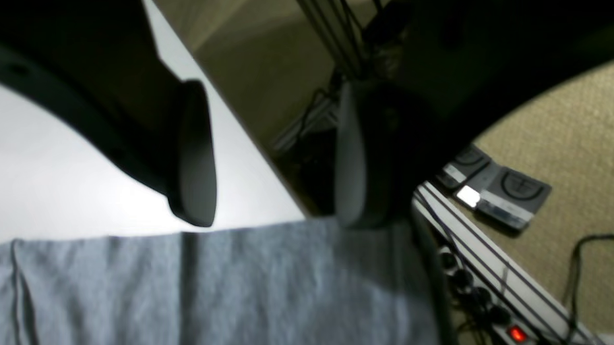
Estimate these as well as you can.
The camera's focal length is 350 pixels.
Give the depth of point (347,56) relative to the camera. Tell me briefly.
About 34.8 inches from the camera.

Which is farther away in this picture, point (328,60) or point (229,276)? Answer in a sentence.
Point (328,60), it's more distant.

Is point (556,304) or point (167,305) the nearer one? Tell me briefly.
Point (167,305), by the look of it.

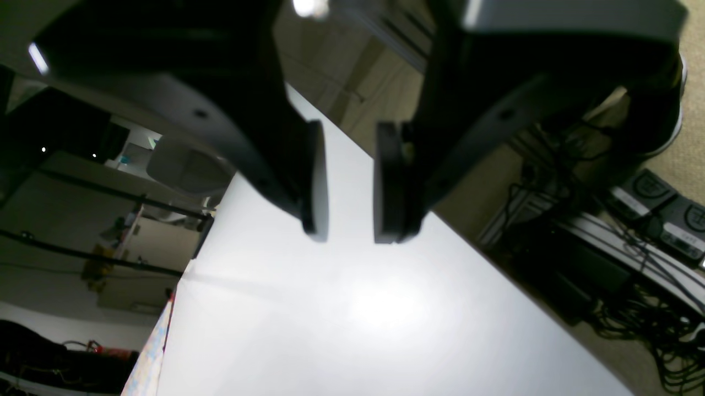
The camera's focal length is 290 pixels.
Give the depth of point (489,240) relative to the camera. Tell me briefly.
About 37.6 inches from the camera.

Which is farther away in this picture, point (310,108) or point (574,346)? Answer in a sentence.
Point (310,108), it's more distant.

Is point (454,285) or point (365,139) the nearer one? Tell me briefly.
Point (454,285), by the look of it.

